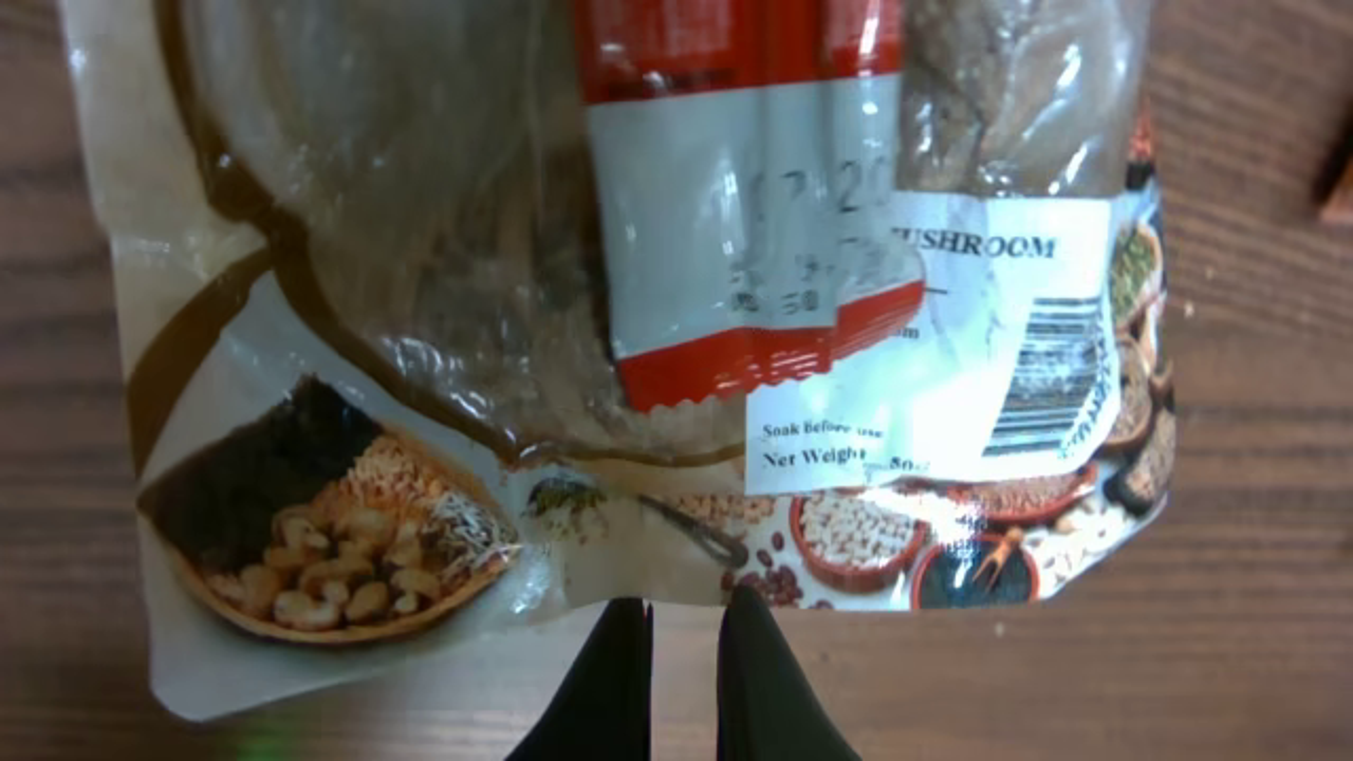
the barcode longest dimension:
0.8 inches
estimated depth of the barcode:
3.1 inches
